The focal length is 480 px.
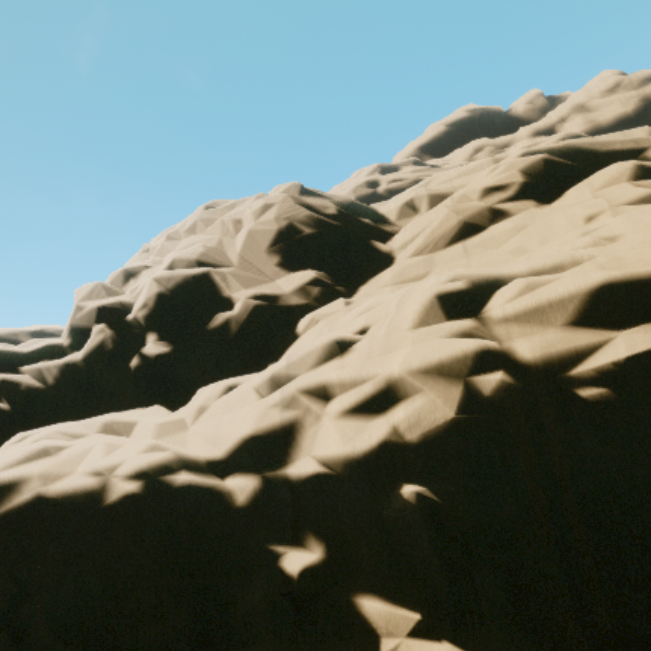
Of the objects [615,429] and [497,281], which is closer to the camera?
[615,429]

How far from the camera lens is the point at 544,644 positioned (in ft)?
14.6

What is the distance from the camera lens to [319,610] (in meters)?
5.64

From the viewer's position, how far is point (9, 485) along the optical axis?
660 cm

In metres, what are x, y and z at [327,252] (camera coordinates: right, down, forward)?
(0.10, -2.09, 14.52)

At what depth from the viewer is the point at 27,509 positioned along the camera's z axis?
6.34 m

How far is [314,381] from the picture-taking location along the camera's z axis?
6.87 metres

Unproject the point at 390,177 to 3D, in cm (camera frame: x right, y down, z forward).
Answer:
(814, -1783, 6004)

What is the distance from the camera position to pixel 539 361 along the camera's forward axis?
5349 millimetres

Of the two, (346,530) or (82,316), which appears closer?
(346,530)

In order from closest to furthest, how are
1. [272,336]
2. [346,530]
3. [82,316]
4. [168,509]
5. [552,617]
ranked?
[552,617], [346,530], [168,509], [272,336], [82,316]

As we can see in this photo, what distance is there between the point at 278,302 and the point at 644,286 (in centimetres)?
825

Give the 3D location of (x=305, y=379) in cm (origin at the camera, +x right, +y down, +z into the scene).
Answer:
(-26, 80, 698)

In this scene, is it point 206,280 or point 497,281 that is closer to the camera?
point 497,281

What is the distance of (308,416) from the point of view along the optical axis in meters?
6.64

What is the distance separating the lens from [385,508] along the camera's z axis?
5.43m

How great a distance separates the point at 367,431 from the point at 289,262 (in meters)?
9.27

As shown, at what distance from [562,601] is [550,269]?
4.22 m

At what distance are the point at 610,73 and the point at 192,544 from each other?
92.5 metres

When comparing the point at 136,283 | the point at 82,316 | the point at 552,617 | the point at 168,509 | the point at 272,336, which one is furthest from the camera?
the point at 136,283

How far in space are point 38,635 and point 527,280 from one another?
24.3 ft

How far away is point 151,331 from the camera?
42.4 feet

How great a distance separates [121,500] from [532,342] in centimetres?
548
